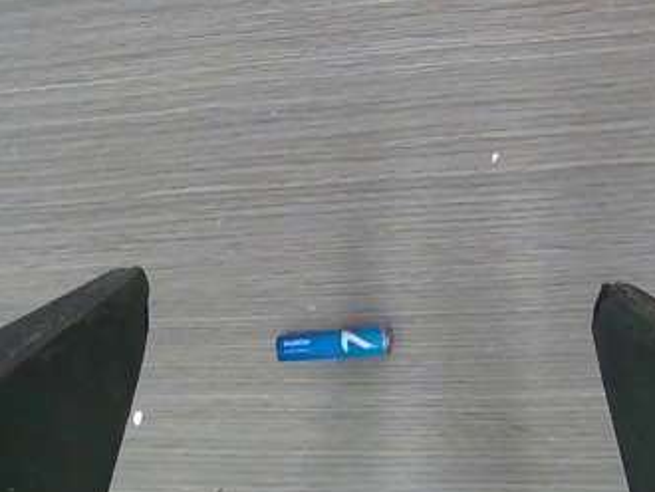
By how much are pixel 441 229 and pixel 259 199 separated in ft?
0.25

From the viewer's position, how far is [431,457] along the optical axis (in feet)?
0.93

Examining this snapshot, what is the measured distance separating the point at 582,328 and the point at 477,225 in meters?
0.05

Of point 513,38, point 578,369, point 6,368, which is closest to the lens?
point 6,368

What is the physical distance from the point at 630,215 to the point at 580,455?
0.09m

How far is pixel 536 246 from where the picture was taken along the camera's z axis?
285mm

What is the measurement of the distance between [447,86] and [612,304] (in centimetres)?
18.3

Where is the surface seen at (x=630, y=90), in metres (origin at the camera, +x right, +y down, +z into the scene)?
(0.115, -0.059, 0.285)

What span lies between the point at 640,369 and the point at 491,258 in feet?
0.55

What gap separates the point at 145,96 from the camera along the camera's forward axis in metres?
0.34

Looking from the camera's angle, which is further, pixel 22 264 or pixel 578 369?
pixel 22 264

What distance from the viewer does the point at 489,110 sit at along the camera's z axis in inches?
11.72

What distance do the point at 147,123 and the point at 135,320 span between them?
0.20 metres

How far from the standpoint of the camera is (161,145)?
1.084ft

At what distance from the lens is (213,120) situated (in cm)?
32.7

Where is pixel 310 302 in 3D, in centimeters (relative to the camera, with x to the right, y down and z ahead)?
(-0.6, 2.1, 30.4)

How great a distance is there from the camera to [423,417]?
286mm

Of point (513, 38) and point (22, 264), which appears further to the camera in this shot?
point (22, 264)

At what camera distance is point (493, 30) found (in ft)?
0.99

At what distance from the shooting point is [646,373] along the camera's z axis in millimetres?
119

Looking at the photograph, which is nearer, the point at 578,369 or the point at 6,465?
the point at 6,465

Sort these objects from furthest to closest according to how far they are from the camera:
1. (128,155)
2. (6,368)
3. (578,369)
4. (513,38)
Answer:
(128,155) → (513,38) → (578,369) → (6,368)

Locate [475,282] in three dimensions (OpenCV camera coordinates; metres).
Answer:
(0.056, 0.014, 0.289)
